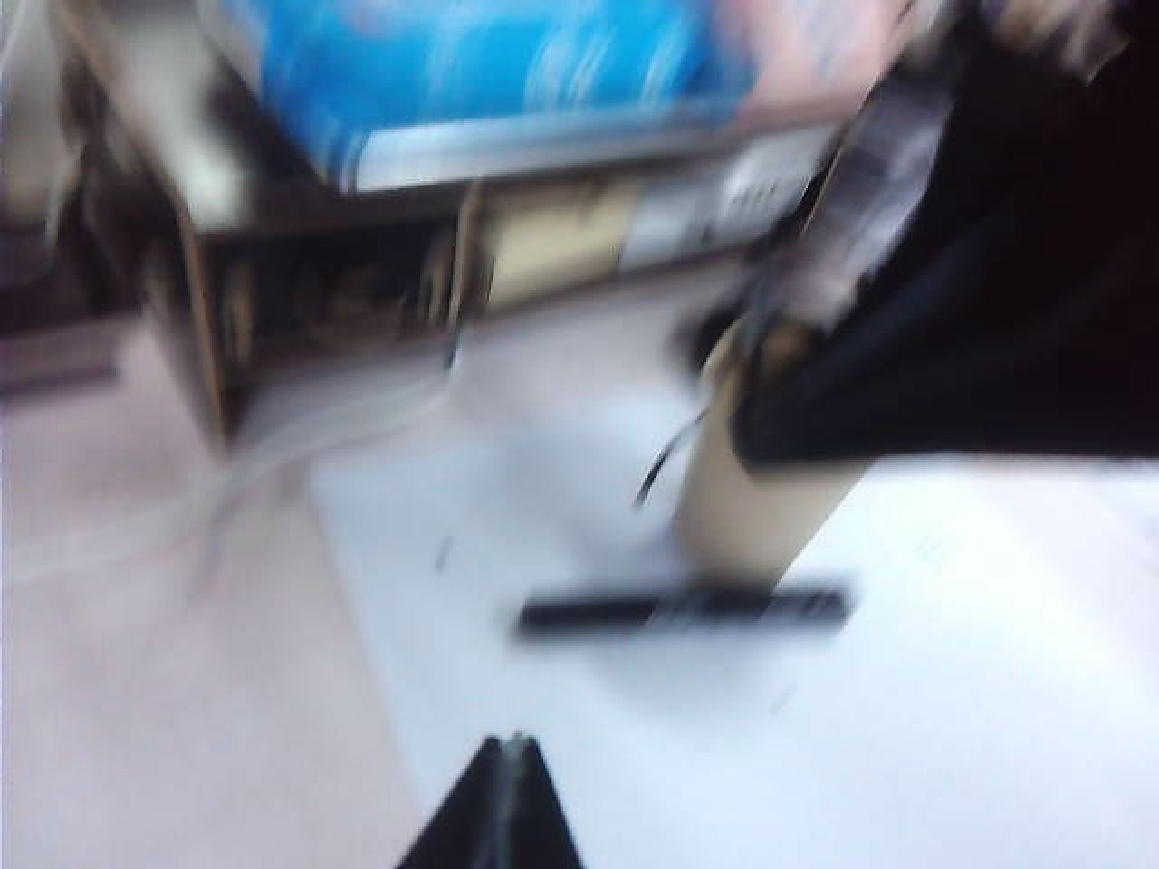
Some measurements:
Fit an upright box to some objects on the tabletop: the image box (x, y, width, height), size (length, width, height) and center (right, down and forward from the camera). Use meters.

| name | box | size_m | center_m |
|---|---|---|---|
| black marker | [516, 588, 333, 51] | [0.137, 0.012, 0.018] | [0.043, 0.074, 0.331] |

